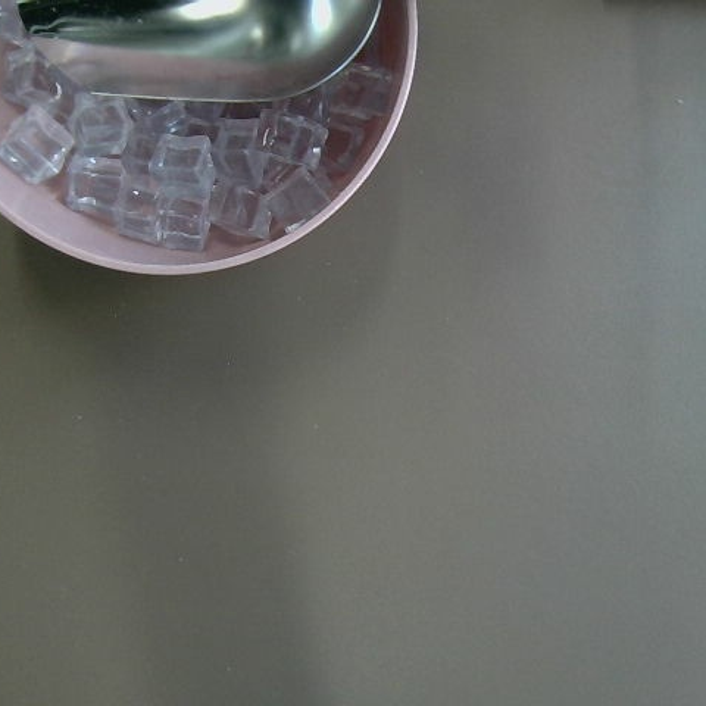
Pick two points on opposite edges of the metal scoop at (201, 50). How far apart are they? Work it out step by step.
Physical size ≈ 13.7 cm
Edge pixels: (41, 50), (358, 50)
Size in pixels = 358 - 41 = 317 px
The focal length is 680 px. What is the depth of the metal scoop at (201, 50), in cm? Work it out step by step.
Depth = focal length · physical size / size in pixels = 680 · 13.7 / 317 = 29.4 cm
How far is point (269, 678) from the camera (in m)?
0.368
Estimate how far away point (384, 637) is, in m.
0.370
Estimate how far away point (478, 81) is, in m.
0.371
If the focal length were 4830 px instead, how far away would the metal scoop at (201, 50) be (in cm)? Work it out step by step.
Depth = focal length · physical size / size in pixels = 4830 · 13.7 / 317 = 208.7 cm
